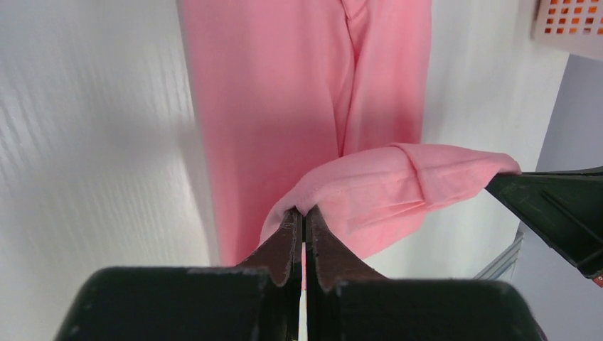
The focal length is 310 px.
Question: What depth does the camera see the pink cloth at pixel (284, 85) at? Use a full sentence.
Answer: From where the picture was taken, the pink cloth at pixel (284, 85) is about 0.201 m away.

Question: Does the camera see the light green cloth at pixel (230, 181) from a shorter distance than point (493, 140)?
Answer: There isn't a light green cloth in this view.

Question: i need the depth for point (209, 193)
Use a full sentence.
Answer: Point (209, 193) appears at a camera distance of 0.197 m.

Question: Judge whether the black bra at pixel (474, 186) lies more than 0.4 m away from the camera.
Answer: I don't see the black bra anywhere in the frame.

